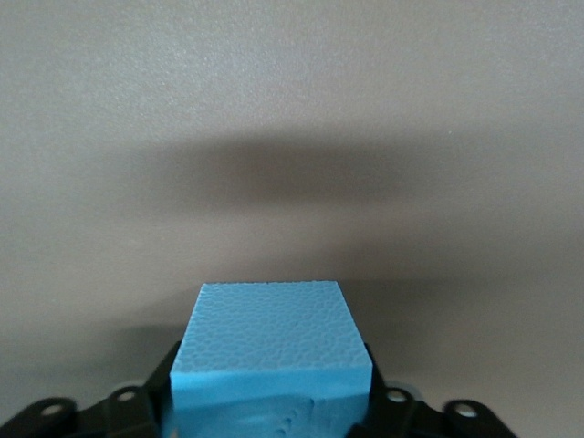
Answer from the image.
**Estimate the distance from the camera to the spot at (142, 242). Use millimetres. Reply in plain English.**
I'd say 142 mm.

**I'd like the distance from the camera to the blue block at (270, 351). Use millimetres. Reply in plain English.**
The camera is 113 mm from the blue block at (270, 351).

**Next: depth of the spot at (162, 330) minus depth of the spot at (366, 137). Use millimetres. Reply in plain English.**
The spot at (162, 330) is 22 mm farther back.

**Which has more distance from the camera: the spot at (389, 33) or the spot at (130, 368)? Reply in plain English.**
The spot at (130, 368) sits farther back.

